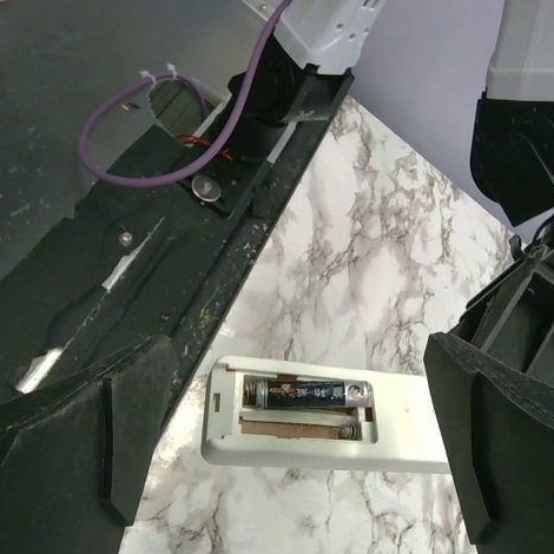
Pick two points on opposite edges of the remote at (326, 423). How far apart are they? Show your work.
Actual size ≈ 3.7 cm
Edge pixels: (324, 468), (330, 367)
Size in the image = sqrt((330 - 324)^2 + (468 - 367)^2) = 101 px
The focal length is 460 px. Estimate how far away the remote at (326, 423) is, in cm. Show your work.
Distance from the camera = focal length * actual size / size in the image = 460 * 3.7 / 101 = 16.9 cm
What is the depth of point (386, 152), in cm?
67.6
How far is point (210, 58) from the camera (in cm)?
55.3
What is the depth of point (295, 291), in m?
0.473
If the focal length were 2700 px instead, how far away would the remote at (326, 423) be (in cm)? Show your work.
Distance from the camera = focal length * actual size / size in the image = 2700 * 3.7 / 101 = 98.9 cm
